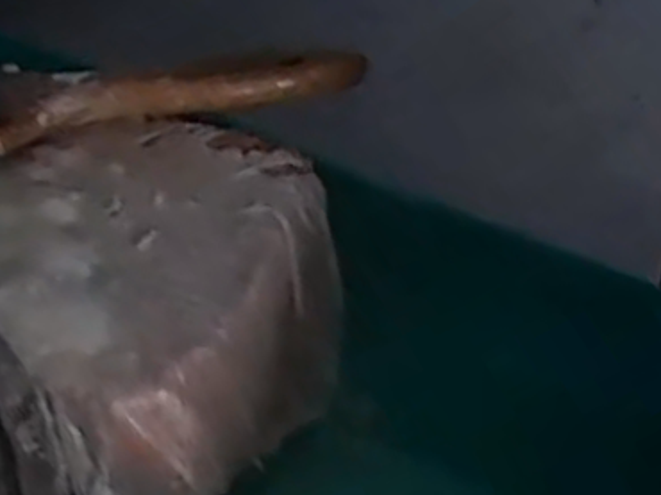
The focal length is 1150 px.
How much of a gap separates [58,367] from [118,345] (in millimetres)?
17

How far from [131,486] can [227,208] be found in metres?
0.087

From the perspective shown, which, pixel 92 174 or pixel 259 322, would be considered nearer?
pixel 259 322

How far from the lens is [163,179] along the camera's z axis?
360 mm

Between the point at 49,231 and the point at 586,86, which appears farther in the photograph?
the point at 586,86

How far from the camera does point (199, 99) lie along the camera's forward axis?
0.381m

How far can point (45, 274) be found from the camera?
1.081 ft

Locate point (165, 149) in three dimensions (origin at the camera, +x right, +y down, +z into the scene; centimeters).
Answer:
(-5.2, -3.1, 37.2)

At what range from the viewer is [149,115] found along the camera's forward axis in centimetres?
38.1

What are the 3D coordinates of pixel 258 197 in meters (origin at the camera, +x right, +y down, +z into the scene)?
(-0.022, -0.015, 0.348)

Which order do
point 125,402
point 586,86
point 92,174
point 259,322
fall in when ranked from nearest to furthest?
point 125,402, point 259,322, point 92,174, point 586,86

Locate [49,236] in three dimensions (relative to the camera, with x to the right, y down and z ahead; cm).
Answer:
(-8.2, -0.3, 34.1)

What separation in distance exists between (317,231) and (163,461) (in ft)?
0.295

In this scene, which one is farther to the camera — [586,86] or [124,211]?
[586,86]

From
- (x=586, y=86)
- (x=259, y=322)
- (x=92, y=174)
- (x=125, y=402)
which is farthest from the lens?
(x=586, y=86)

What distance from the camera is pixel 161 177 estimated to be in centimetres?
36.1

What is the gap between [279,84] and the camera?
384 millimetres

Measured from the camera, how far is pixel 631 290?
405 millimetres

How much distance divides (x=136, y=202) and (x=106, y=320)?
0.049 meters

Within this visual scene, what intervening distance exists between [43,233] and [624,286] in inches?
7.90

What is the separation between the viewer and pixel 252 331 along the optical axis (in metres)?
0.326

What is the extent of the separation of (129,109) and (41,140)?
1.16 inches

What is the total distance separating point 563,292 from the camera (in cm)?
41.2
